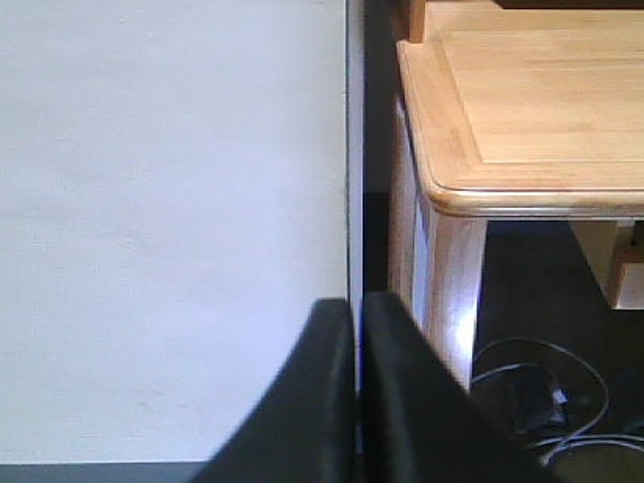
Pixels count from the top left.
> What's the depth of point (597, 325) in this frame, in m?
1.533 m
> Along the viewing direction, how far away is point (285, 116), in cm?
82.3 cm
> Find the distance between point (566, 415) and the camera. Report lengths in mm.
1350 mm
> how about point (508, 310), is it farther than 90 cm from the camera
yes
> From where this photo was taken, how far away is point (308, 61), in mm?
786 mm
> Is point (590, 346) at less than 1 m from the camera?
no
